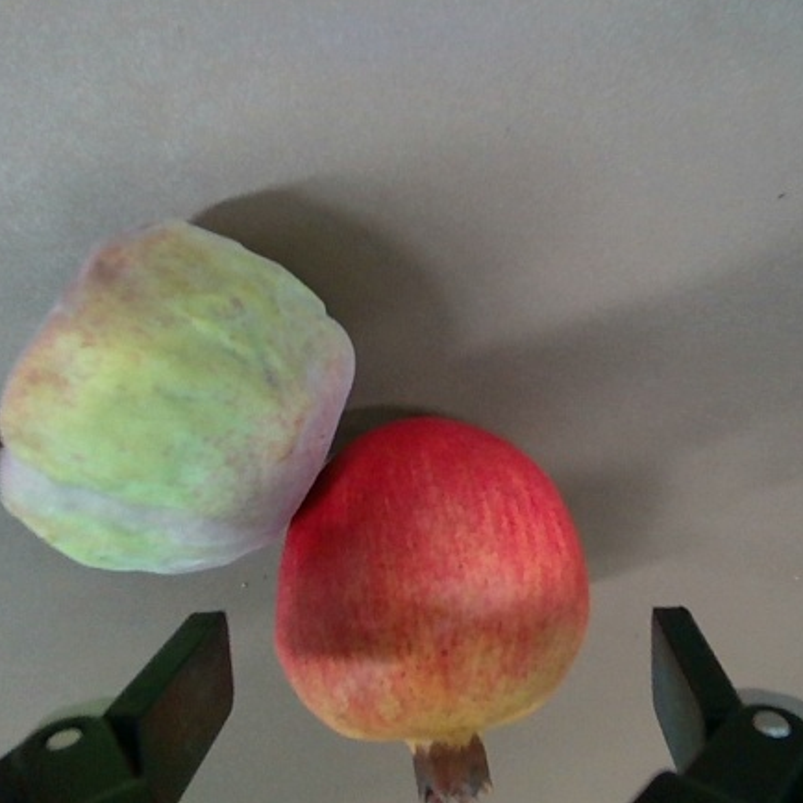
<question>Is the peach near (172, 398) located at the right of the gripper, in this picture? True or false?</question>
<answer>False.</answer>
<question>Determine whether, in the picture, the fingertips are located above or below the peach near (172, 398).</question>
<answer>In the picture, the fingertips are below the peach near (172, 398).</answer>
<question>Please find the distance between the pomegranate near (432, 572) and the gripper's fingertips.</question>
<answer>Estimated at 22 mm.</answer>
